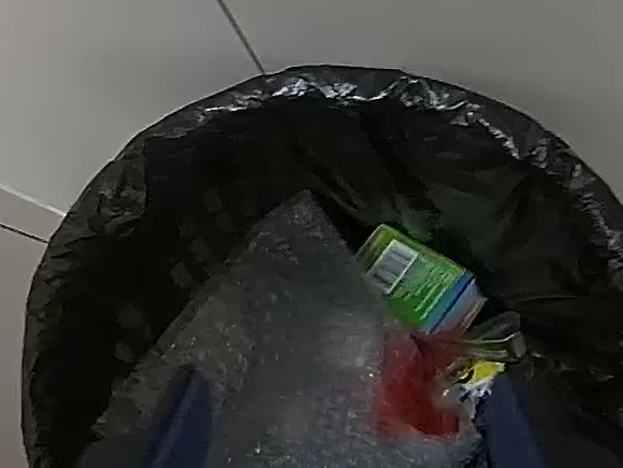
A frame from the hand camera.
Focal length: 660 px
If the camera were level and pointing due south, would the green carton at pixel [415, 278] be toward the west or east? west
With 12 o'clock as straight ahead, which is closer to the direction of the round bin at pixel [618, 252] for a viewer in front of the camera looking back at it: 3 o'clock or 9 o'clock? 9 o'clock
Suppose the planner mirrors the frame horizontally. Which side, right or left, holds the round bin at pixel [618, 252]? left
